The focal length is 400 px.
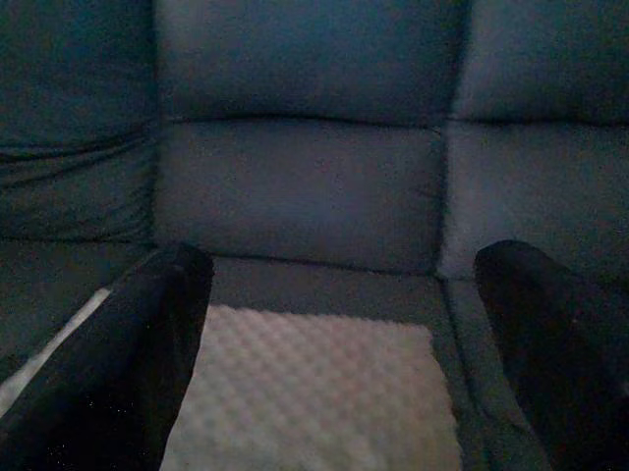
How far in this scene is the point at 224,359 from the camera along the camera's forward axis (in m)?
0.433

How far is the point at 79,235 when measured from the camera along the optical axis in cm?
73.8

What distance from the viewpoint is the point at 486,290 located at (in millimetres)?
97

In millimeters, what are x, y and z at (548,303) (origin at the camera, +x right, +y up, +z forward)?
(43, -13, 71)

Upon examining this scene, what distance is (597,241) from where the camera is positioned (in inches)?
24.46

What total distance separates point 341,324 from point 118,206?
0.495m

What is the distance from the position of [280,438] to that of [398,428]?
0.106 meters

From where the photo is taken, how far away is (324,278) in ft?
2.249

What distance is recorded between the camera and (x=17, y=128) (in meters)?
0.677

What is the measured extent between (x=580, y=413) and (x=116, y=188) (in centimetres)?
79.0

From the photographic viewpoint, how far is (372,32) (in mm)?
603

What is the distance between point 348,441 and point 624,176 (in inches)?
23.25

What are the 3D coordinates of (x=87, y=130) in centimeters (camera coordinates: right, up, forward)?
(-40.1, 18.0, 69.4)

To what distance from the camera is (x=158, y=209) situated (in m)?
0.750

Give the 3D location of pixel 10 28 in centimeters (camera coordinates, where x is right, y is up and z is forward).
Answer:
(-47.7, 31.9, 61.8)

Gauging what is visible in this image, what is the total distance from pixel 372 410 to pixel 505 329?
321mm

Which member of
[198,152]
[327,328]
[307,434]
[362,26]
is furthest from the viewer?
[198,152]

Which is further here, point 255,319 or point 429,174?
point 429,174

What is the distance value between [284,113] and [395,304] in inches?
14.69

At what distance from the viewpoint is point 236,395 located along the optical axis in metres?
0.387

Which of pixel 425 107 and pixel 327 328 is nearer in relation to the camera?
pixel 327 328

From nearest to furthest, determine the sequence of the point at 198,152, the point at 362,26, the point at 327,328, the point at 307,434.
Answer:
the point at 307,434
the point at 327,328
the point at 362,26
the point at 198,152
